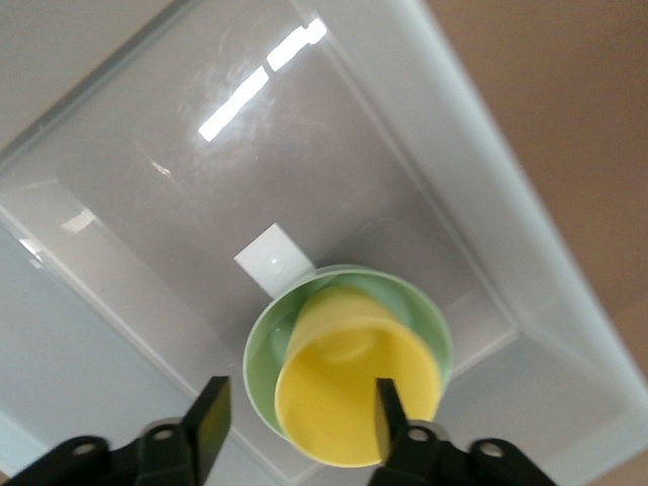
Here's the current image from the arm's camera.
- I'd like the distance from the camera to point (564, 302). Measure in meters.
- approx. 0.187 m
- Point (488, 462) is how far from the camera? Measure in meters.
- approx. 0.099 m
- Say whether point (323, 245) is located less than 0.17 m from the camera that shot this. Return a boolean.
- false
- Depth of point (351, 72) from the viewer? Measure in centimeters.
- approx. 22.5 cm
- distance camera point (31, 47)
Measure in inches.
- approx. 7.9 in
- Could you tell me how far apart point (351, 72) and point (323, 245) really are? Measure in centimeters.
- approx. 10.5 cm
